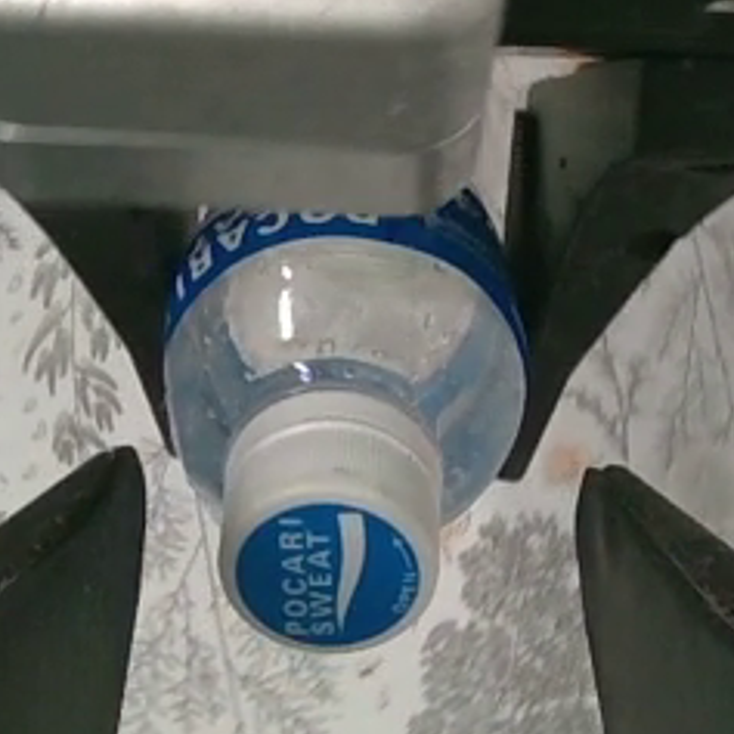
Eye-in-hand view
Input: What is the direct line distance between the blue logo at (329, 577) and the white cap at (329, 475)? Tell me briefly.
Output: 14 mm or so.
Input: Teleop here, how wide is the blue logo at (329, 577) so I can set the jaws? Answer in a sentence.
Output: I'd estimate 24 mm.
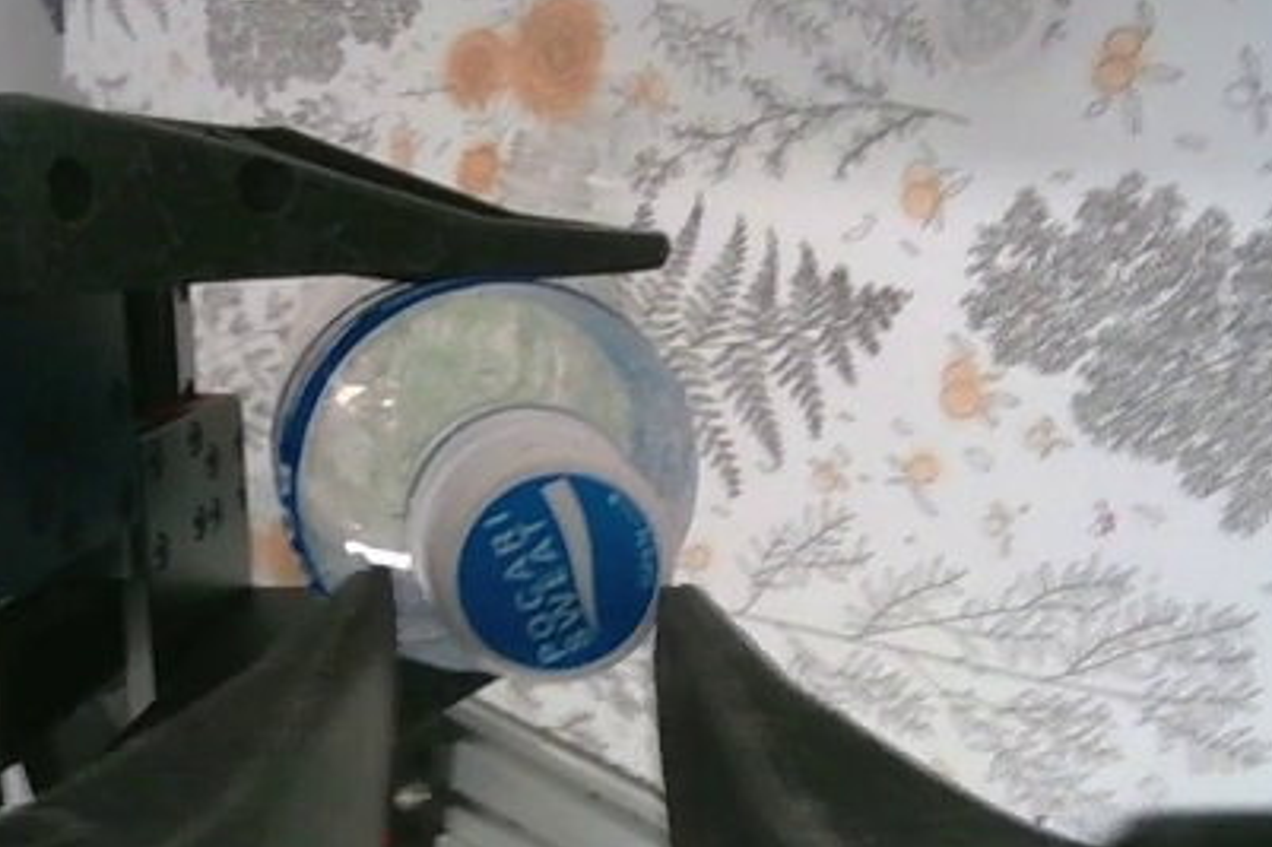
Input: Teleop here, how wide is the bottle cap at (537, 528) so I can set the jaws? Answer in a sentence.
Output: I'd estimate 34 mm.
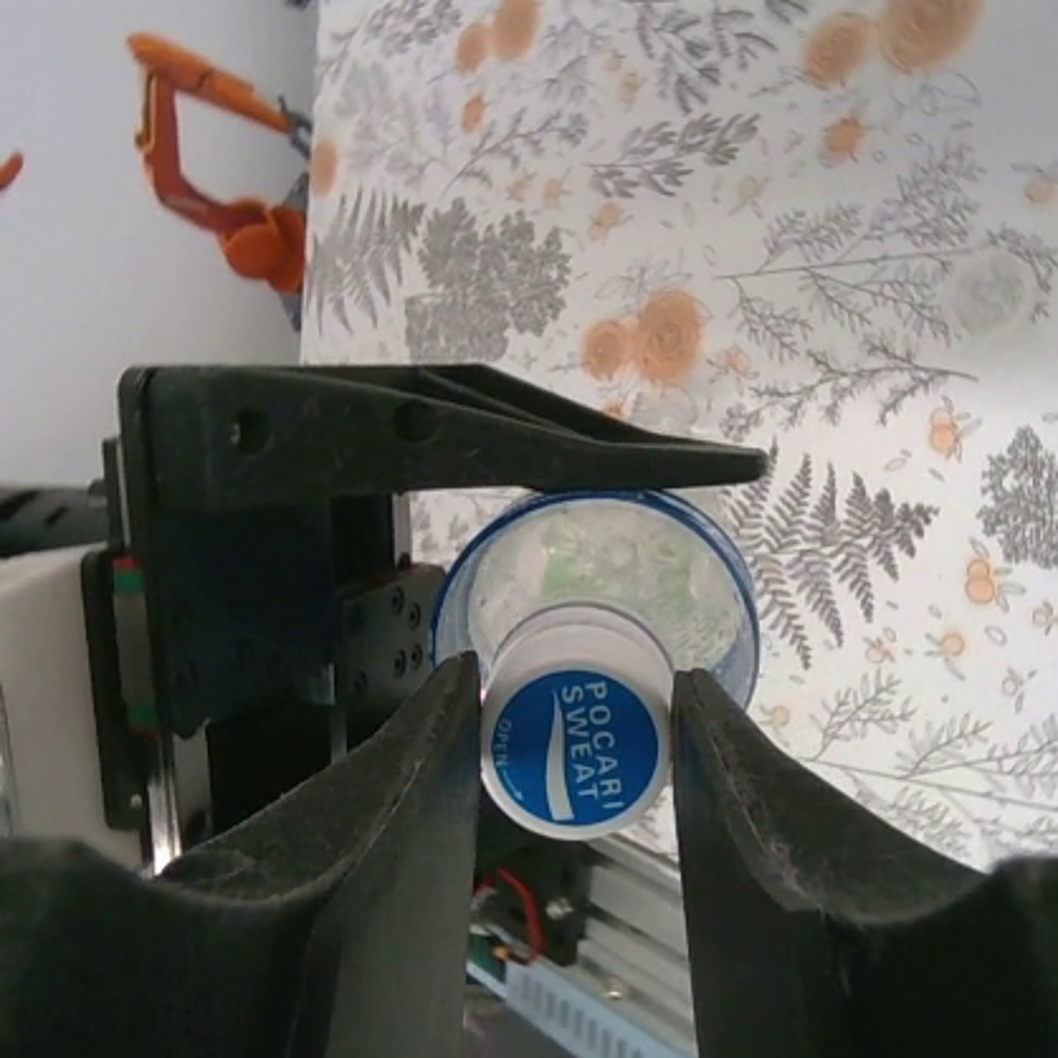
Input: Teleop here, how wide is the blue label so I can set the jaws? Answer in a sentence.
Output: I'd estimate 17 mm.
